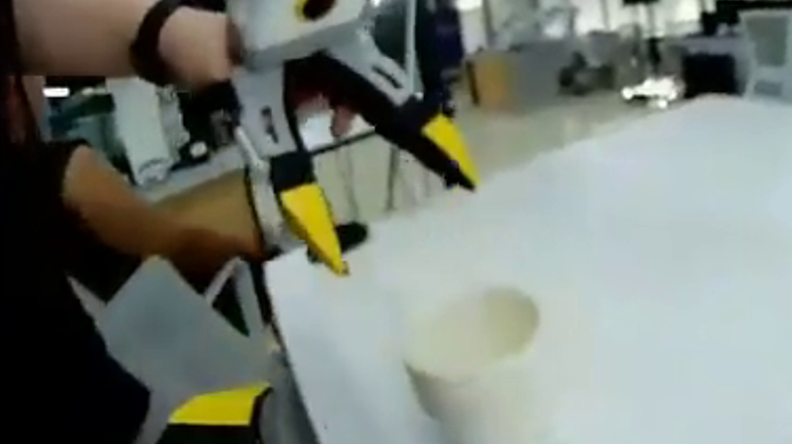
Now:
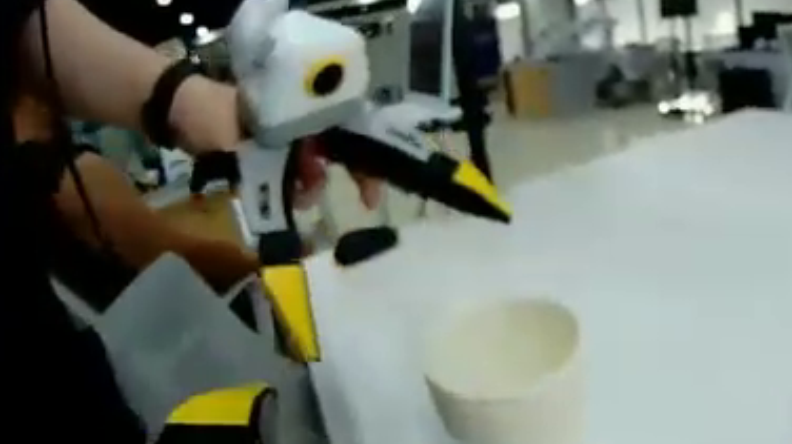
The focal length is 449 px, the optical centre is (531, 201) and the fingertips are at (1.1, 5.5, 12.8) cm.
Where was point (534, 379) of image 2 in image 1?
[505, 361]
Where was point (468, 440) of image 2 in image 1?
[445, 419]
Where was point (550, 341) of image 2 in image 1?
[520, 326]
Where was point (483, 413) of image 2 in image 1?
[459, 393]
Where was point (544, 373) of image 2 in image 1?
[515, 355]
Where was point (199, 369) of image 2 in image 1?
[189, 368]
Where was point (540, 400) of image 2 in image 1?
[514, 381]
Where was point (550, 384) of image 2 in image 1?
[524, 365]
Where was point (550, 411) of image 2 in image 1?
[524, 391]
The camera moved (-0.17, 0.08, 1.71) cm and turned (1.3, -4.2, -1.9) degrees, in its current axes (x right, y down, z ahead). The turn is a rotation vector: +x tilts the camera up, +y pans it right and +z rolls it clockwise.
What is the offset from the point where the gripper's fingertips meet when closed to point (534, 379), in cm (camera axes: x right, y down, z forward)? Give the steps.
Match in image 1: (505, 361)
Lens distortion: too large to triangulate
Depth ≈ 19.1 cm
Right of the camera ≈ 0.1 cm
Down from the camera ≈ 8.0 cm
Offset = (right, down, depth) - fingertips = (0.1, 8.0, 19.1) - (1.1, 5.5, 12.8) = (-1.0, 2.5, 6.3) cm
Is that point where the fingertips would close? no
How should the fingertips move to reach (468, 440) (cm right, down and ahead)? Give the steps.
Match in image 1: (445, 419)
Lens distortion: too large to triangulate
Depth ≈ 17.8 cm
Right of the camera ≈ -2.8 cm
Down from the camera ≈ 10.7 cm
Offset = (right, down, depth) - fingertips = (-2.8, 10.7, 17.8) - (1.1, 5.5, 12.8) = (-3.9, 5.2, 5.0) cm
Is that point where the fingertips would close? no
